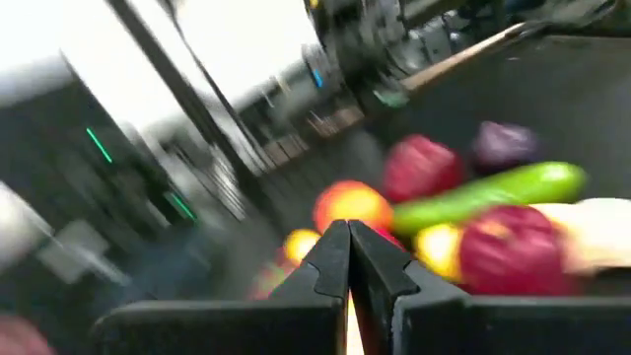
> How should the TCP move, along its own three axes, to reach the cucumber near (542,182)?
Right: 17.3 centimeters / down: 3.9 centimeters / forward: 14.8 centimeters.
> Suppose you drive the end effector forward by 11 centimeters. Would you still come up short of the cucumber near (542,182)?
Yep.
